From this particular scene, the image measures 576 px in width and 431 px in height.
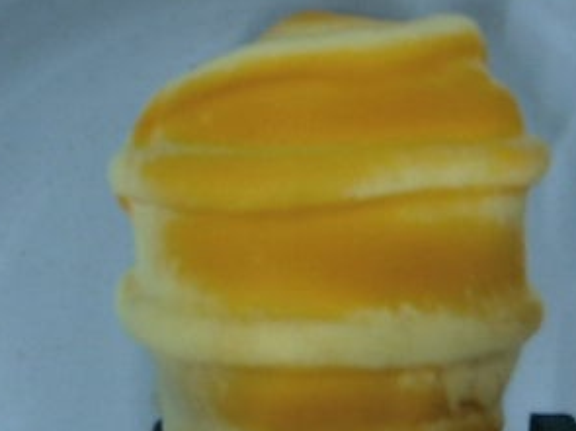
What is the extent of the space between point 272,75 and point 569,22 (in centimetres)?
5.9

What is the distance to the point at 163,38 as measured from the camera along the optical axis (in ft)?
0.497

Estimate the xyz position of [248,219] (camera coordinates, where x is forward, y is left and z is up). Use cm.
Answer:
(11.5, 0.5, 0.0)

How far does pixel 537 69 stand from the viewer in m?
0.157

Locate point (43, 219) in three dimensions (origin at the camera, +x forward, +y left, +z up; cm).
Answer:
(15.7, 4.2, -0.1)

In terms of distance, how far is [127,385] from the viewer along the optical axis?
6.52 inches

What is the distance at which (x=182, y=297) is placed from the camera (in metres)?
0.119

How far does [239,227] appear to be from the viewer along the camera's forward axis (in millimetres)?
115

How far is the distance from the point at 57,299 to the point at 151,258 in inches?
1.73

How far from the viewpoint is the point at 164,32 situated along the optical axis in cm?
15.1

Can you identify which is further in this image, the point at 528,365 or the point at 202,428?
the point at 528,365

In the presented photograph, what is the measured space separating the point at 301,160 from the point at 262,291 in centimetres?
1.7

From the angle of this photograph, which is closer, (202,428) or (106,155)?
(202,428)

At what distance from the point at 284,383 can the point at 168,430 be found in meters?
0.022

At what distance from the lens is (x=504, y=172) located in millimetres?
119

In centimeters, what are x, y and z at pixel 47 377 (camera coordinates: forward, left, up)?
(16.4, 4.3, -2.8)

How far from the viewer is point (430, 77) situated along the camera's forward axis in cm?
12.0

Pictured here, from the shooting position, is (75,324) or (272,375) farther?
(75,324)

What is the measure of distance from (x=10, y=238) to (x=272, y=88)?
0.209 ft

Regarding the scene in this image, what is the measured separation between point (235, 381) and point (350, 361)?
0.015 m

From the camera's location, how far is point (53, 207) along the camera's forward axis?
6.18 inches
